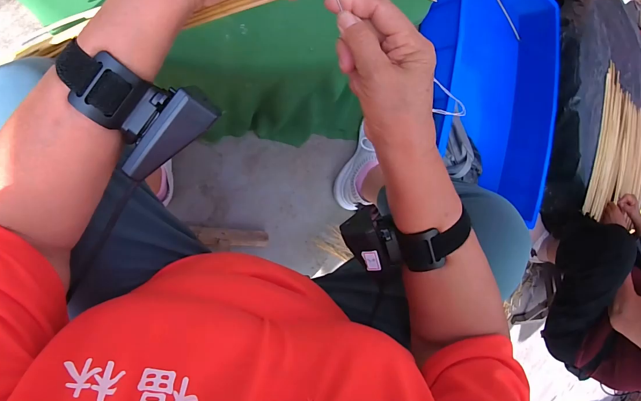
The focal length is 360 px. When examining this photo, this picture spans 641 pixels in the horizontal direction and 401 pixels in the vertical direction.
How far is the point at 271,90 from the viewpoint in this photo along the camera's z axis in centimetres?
53.8

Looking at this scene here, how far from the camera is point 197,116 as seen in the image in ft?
0.649

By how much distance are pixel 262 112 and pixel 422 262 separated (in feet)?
1.449

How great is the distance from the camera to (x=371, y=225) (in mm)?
294

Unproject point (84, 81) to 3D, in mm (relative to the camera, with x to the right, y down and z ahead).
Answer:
(-123, -64, 151)

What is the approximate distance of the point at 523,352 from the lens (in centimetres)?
124.4

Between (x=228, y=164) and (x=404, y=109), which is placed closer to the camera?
(x=404, y=109)

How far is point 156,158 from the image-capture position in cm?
20.3

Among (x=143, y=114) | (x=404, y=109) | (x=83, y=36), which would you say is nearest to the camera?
(x=83, y=36)

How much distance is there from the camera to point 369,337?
25.0 cm

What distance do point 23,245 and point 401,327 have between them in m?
0.351

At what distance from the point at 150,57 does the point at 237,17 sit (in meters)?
0.315

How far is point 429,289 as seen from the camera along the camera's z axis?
289mm

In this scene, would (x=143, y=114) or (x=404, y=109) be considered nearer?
(x=143, y=114)

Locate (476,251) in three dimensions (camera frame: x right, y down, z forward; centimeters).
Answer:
(13.4, 4.3, 28.1)

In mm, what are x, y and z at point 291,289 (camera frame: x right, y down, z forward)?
(-27, 87, 342)

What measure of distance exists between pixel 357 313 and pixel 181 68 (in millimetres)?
388

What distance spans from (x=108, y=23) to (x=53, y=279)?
0.543 feet

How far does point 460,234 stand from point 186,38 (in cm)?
40.7

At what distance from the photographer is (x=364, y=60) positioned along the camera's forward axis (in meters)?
0.220

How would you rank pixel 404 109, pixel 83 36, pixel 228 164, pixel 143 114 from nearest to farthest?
pixel 83 36
pixel 143 114
pixel 404 109
pixel 228 164

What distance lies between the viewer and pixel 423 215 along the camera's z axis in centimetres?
26.3
